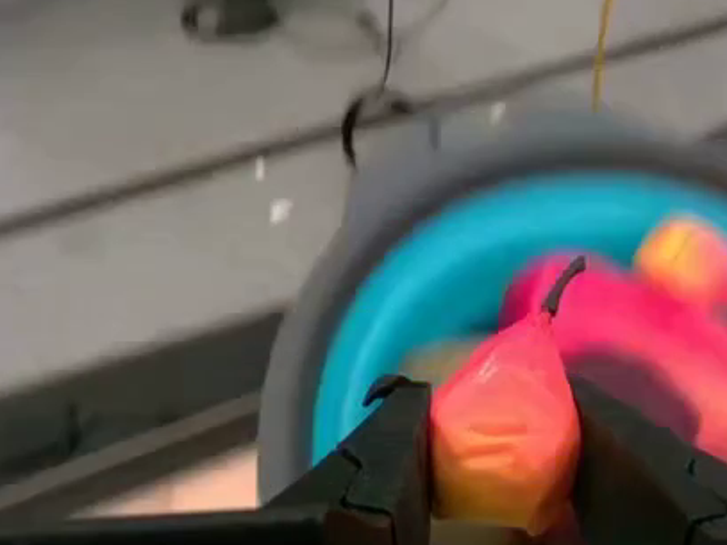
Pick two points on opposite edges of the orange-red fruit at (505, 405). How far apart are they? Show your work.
Actual size ≈ 3.4 cm
Opposite edges: (505, 329), (505, 526)
Size in the image = 526 - 329 = 197 px
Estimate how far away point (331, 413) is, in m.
0.152
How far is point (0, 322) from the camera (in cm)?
130.2
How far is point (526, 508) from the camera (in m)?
0.089
